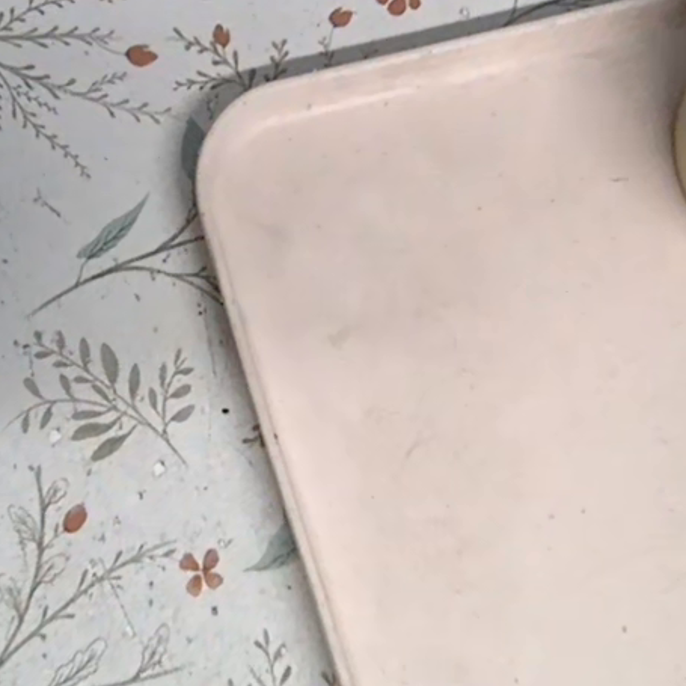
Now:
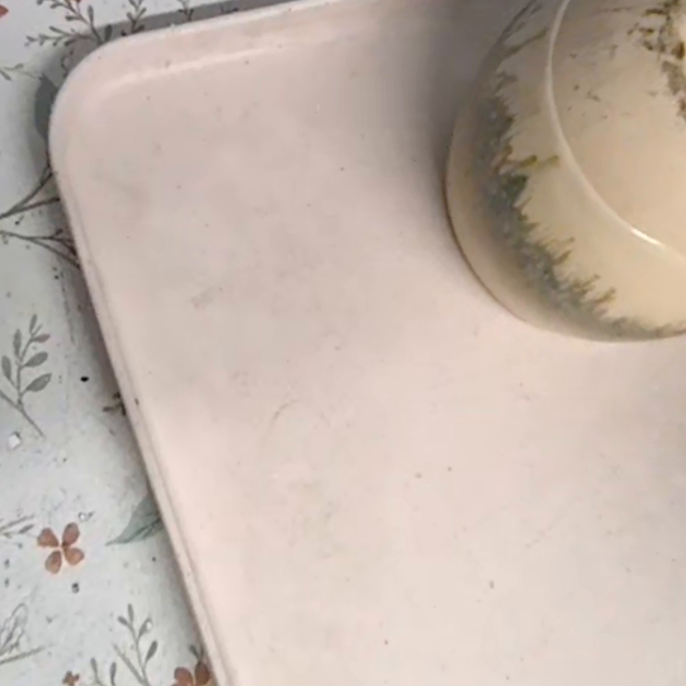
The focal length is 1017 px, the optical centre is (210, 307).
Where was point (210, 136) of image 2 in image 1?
[349, 177]
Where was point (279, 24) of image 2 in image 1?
[418, 66]
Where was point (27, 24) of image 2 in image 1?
[176, 70]
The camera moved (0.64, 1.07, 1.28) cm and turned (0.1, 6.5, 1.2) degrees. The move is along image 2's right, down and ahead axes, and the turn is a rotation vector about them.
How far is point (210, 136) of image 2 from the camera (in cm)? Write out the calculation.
Same point in image 1: (349, 177)
Lens distortion: small, but non-square pixels can throw off triangulation
Depth by eye ≈ 31.5 cm
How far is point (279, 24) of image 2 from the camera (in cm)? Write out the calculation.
Same point in image 1: (418, 66)
Lens distortion: small, but non-square pixels can throw off triangulation
Depth by eye ≈ 32.5 cm
